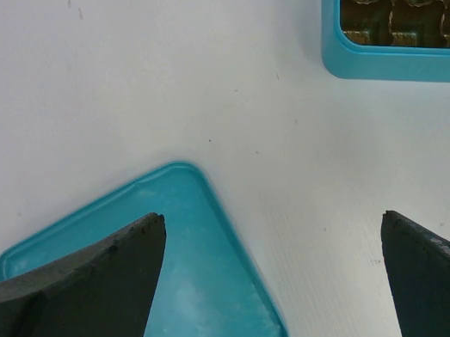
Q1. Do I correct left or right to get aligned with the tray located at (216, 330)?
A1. I'm going with left.

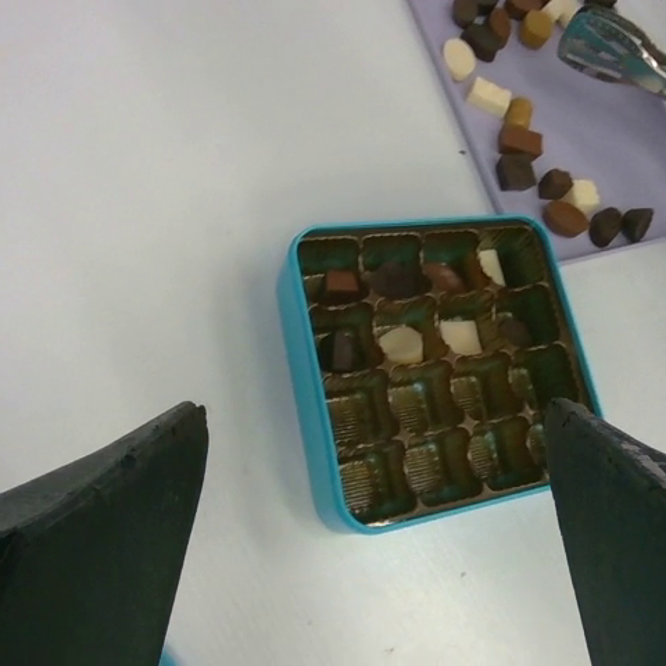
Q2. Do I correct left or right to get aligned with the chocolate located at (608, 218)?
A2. I'm going with right.

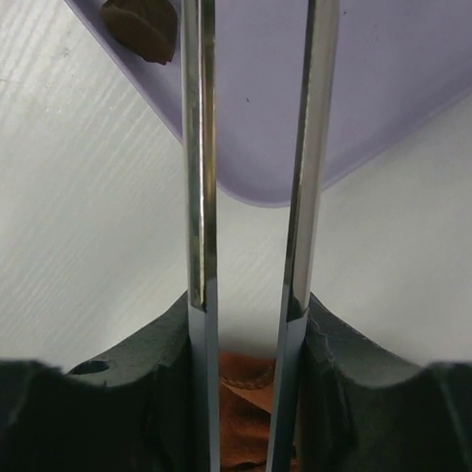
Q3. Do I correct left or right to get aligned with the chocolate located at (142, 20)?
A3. I'm going with left.

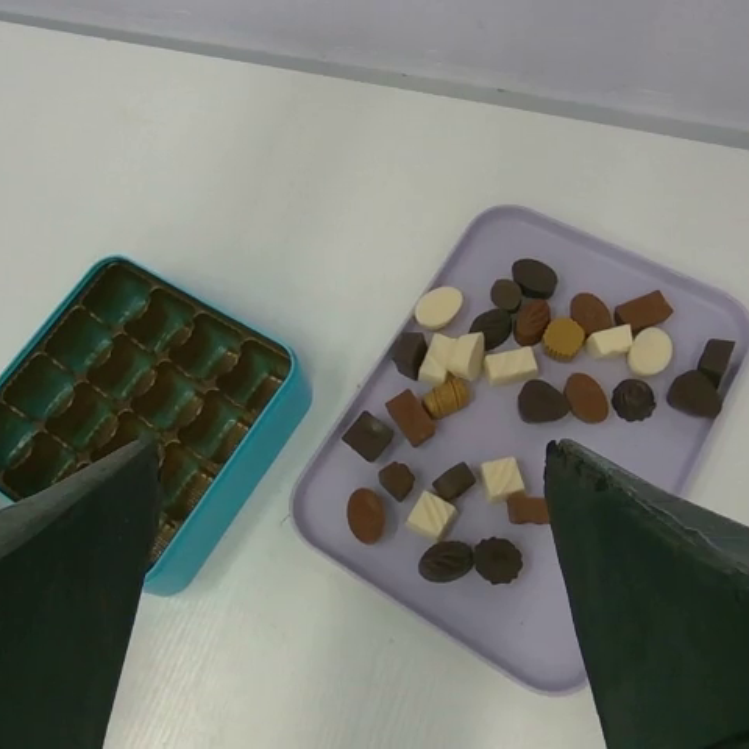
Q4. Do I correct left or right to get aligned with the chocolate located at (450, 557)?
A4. I'm going with right.

